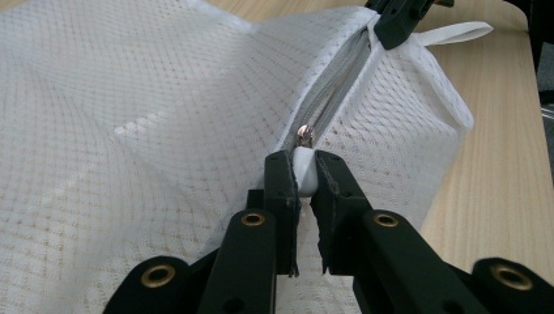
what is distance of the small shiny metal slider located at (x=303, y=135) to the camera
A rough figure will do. 12 cm.
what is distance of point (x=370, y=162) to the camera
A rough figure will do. 14 cm.
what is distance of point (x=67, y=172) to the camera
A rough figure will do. 17 cm.
